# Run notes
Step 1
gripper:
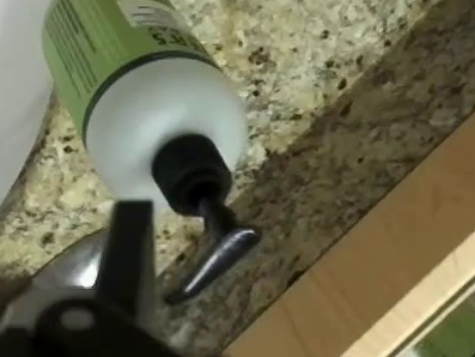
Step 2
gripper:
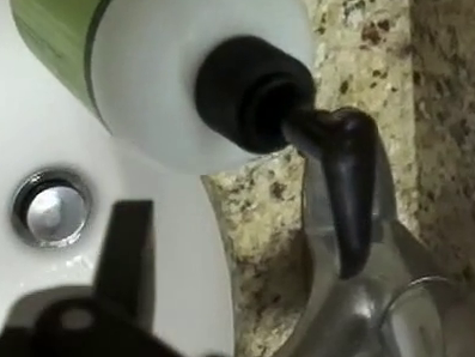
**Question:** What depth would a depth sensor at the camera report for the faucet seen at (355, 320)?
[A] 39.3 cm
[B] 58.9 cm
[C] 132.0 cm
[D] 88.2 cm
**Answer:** A

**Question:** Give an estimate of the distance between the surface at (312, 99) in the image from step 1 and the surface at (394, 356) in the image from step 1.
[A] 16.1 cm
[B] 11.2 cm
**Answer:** A

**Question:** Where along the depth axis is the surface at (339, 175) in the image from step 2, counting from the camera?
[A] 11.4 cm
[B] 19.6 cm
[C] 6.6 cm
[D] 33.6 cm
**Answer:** B

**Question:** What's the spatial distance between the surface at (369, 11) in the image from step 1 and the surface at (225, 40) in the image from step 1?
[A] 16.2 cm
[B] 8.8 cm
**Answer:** B

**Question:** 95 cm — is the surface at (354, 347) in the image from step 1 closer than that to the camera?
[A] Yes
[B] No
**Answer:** A

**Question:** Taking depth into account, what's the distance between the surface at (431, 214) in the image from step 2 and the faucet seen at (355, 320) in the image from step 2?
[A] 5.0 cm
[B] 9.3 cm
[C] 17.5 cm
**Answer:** B

